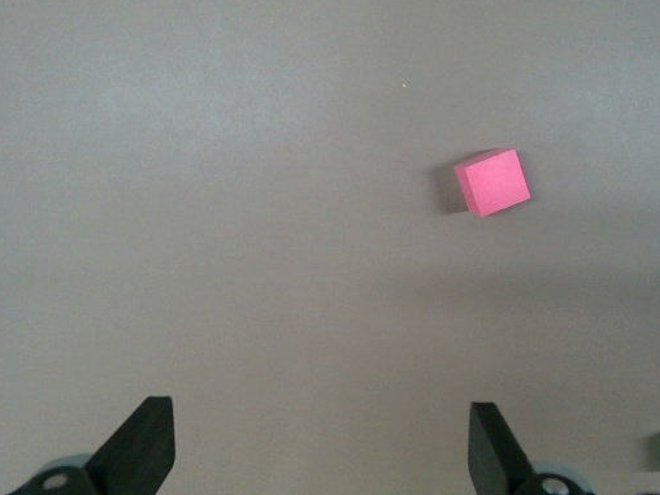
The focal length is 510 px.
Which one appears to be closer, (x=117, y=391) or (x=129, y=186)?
(x=129, y=186)

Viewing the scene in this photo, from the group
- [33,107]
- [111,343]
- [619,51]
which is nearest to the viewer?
[619,51]

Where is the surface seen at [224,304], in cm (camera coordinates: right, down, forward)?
(-13.6, 7.4, 65.7)

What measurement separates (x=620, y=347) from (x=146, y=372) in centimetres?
62.6

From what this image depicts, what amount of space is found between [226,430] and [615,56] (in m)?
0.683

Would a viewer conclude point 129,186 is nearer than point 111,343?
Yes

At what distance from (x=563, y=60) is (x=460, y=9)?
0.444 ft

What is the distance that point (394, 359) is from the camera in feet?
2.164

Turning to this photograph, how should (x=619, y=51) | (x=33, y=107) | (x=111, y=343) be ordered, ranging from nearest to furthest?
1. (x=619, y=51)
2. (x=33, y=107)
3. (x=111, y=343)

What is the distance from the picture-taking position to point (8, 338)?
68.2 cm

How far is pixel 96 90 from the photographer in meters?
0.611

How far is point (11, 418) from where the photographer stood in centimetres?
70.6

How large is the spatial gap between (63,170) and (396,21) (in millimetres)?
444

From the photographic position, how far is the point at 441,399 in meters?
0.667

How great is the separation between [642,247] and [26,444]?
861mm

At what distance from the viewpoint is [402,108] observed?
1.956ft

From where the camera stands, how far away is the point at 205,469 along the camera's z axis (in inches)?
27.80

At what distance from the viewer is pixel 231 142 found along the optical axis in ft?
2.017

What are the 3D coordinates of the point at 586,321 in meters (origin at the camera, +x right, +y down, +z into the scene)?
(0.332, 0.096, 0.636)

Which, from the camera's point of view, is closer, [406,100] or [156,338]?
[406,100]

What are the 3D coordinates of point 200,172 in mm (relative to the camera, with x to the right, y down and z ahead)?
(-158, -93, 624)

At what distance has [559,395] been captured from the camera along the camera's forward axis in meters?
0.658

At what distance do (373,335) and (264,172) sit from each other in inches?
9.86
